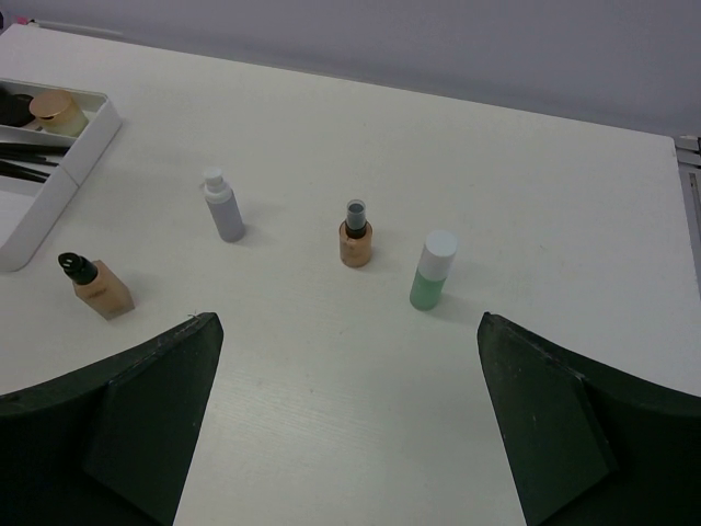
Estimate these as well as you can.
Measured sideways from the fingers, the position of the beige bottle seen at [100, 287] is 24.5 cm left.
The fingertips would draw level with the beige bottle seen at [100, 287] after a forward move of 17.5 cm.
